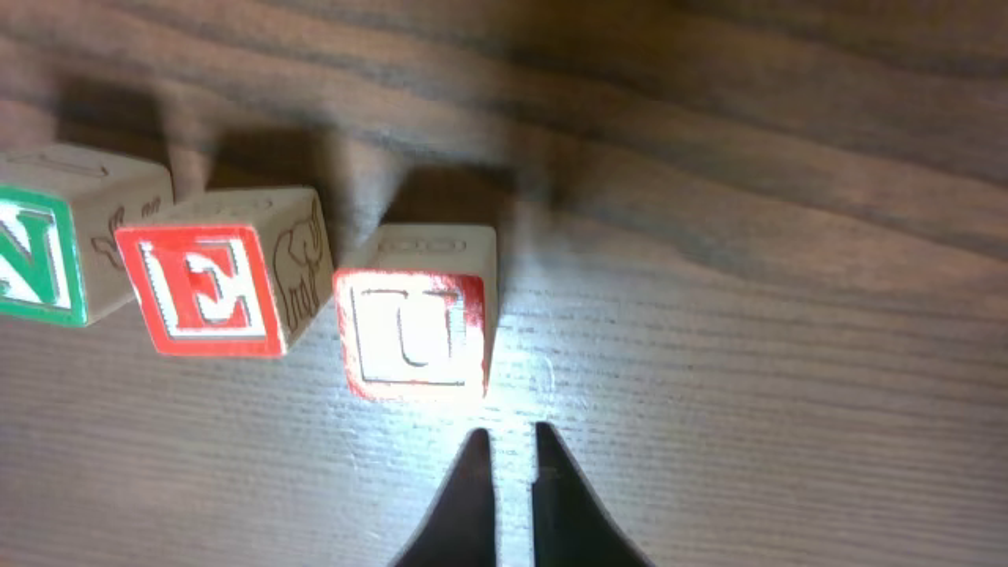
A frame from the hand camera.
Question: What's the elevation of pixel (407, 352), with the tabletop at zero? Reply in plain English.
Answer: Pixel (407, 352) is 3.1 centimetres above the tabletop.

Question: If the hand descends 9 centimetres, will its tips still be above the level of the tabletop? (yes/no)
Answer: no

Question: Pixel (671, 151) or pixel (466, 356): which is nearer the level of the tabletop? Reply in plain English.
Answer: The one that's lower is pixel (671, 151).

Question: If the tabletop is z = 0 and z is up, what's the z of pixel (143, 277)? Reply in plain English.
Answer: Measured up from the tabletop, pixel (143, 277) is at 3.0 centimetres.

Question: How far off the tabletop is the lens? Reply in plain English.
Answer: The camera is 11.9 centimetres above the tabletop.

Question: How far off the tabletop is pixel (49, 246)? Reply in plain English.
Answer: Measured up from the tabletop, pixel (49, 246) is at 3.0 centimetres.

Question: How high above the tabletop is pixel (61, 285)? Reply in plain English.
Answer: Relative to the tabletop, the height of pixel (61, 285) is 3.0 centimetres.

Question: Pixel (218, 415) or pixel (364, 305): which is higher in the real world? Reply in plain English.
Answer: The one that's higher is pixel (364, 305).

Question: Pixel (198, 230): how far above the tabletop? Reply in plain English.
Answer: Pixel (198, 230) is 3.0 centimetres above the tabletop.

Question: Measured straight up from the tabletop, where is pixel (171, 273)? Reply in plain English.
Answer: Measured up from the tabletop, pixel (171, 273) is at 3.0 centimetres.

